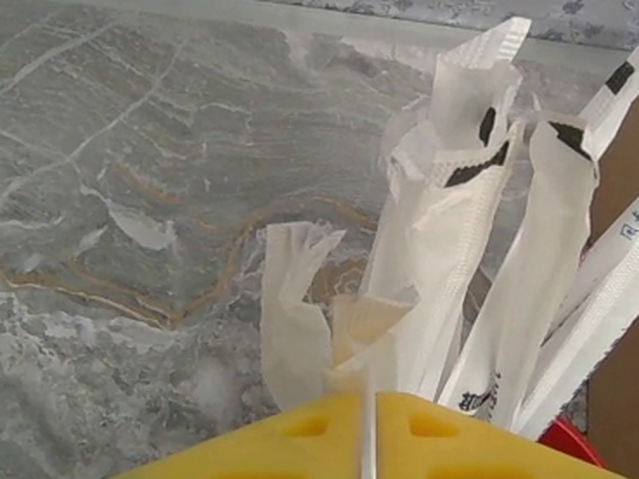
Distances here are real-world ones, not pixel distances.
[request] Find the distance between point column 109, row 324 and point column 122, row 267.
[reply] About 0.9 inches, straight-line.
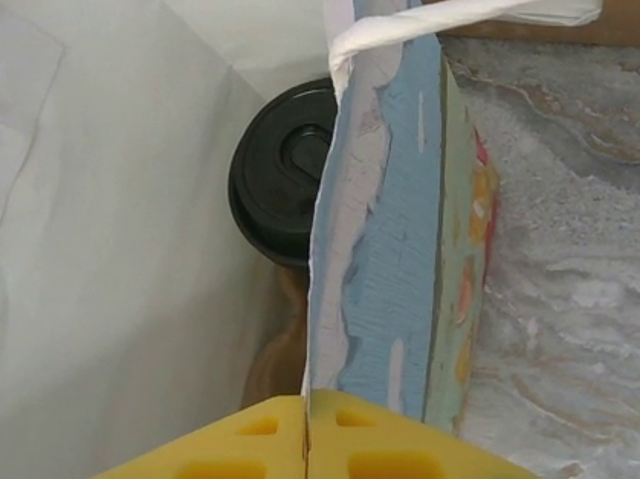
[request] Find the distance between point column 611, row 392 and point column 32, row 104.
[reply] About 11.5 inches, straight-line.
